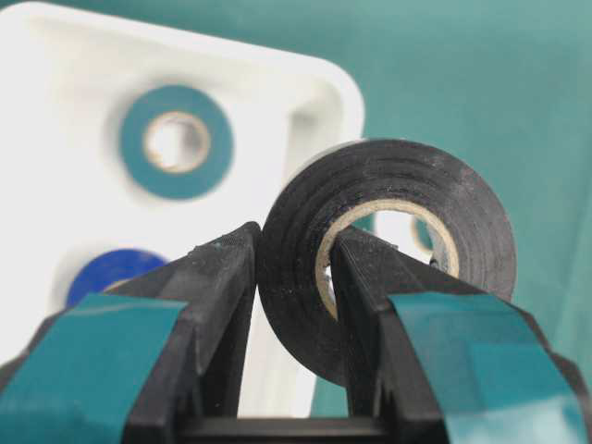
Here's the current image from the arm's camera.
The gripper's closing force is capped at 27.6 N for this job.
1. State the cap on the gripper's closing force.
27.6 N
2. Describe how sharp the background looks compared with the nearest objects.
The background is blurry, while the nearest objects are in clearer focus.
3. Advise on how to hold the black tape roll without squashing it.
Grip it gently but firmly, using only enough force to keep it from slipping.
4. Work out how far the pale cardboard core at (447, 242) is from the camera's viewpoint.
Roughly 140 mm
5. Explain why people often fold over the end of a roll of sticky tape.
Folding the end over makes it easy to find and lift the next time.
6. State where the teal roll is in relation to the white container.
The teal roll is in the white container.
